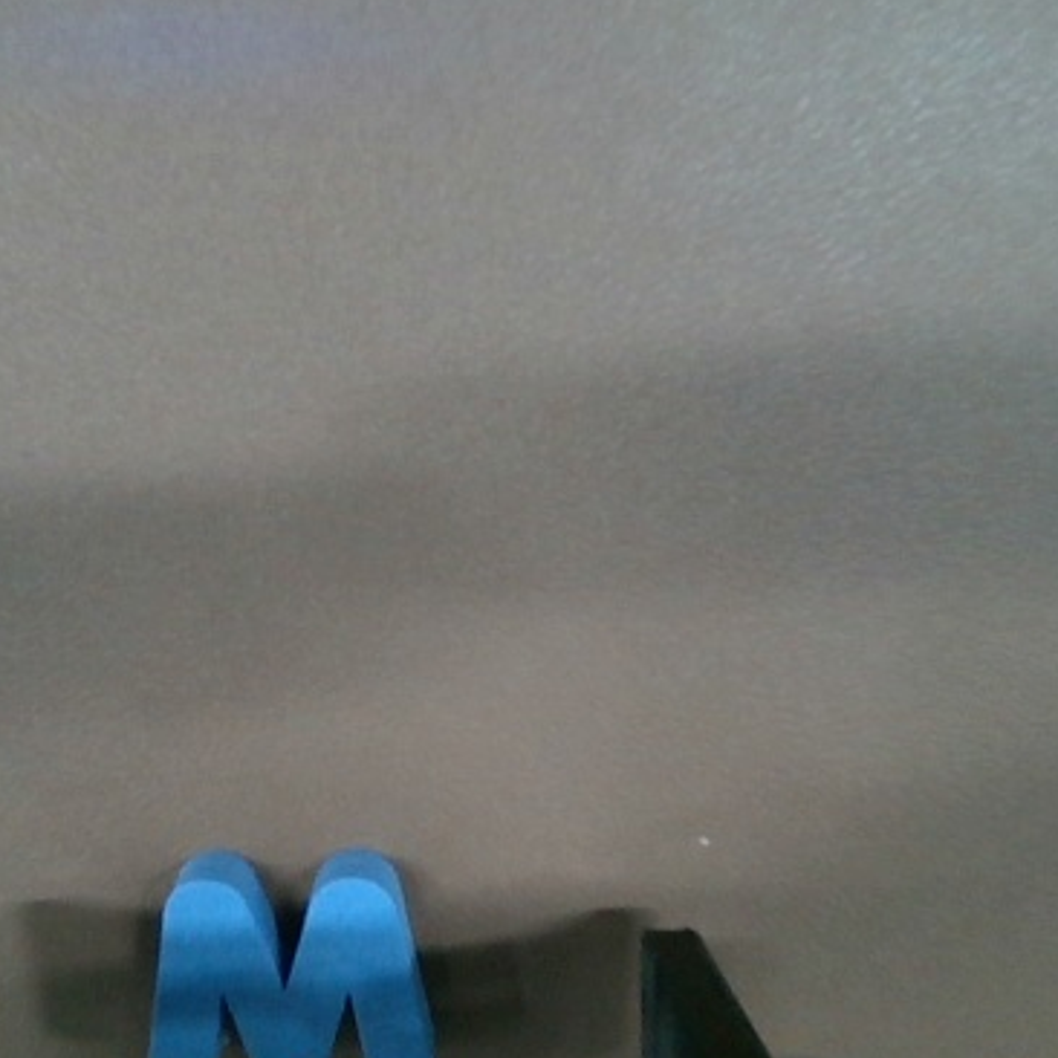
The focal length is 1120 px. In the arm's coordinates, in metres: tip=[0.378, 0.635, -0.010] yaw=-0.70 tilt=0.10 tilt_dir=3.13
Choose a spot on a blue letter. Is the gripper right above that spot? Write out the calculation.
Blue letter: pixel (218, 955)
Going straight down, the gripper lands at: (314, 949)
Offset right in the picture: about -0.010 m
Offset up in the picture: about 0.010 m
Picture right, in the arm's axes = (cos(yaw), sin(yaw)) = (cos(-0.70), sin(-0.70)) = (0.765, -0.644)
Picture up, in the arm's axes = (-sin(yaw), cos(yaw)) = (0.644, 0.765)
Move = offset right * picture right + offset up * picture up = -0.010 * (0.765, -0.644) + 0.010 * (0.644, 0.765) = (-0.001, 0.014) m
New position = tip + move = (0.378, 0.635) + (-0.001, 0.014) = (0.377, 0.649) m
Distance to move = sqrt((-0.001)^2 + 0.014^2) = 0.014 m
Lined up (within 0.02 m)? 0.014 < 0.02, so yes
